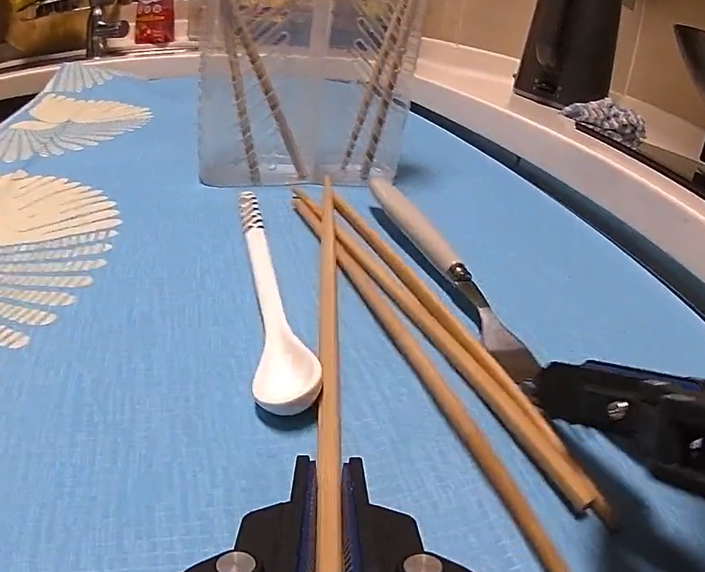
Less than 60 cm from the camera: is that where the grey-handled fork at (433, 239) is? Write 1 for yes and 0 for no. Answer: 1
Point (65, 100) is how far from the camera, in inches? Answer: Roughly 20.1 in
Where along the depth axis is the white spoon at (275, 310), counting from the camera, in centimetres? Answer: Roughly 18.9 cm
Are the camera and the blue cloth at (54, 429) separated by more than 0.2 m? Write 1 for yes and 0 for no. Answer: 0
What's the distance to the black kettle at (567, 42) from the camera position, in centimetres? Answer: Roughly 60.3 cm
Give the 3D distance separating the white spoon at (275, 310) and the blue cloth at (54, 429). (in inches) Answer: Roughly 3.7 in
